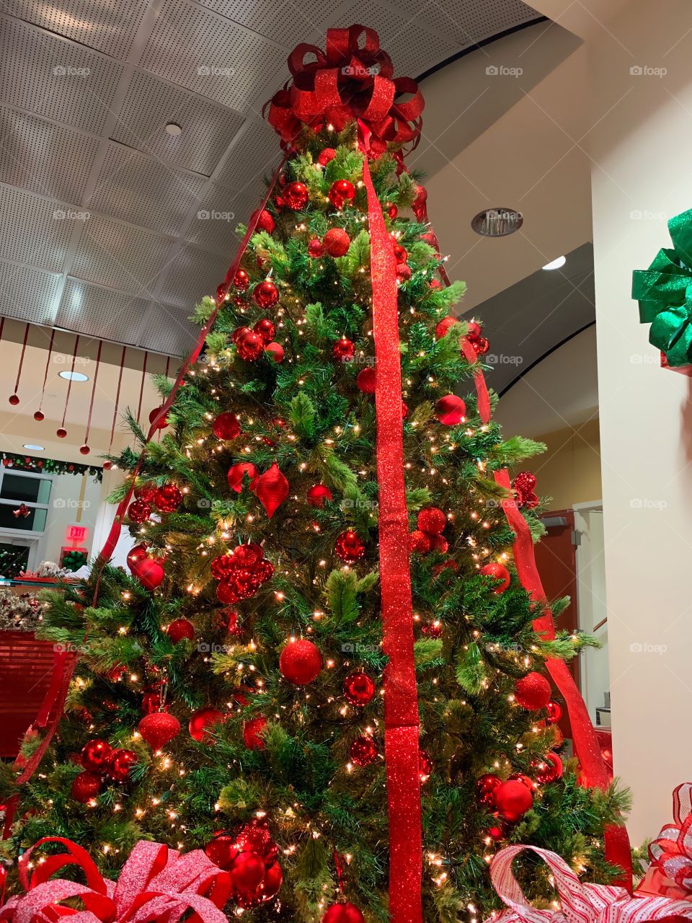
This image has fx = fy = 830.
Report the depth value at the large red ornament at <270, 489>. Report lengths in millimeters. 2040 mm
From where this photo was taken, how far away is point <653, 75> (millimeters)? 2767 mm
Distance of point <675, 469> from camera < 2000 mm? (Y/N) N
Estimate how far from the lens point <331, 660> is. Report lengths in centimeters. 188.8 cm
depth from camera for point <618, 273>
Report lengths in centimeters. 278.2 cm
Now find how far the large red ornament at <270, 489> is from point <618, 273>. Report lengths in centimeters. 150.5 cm
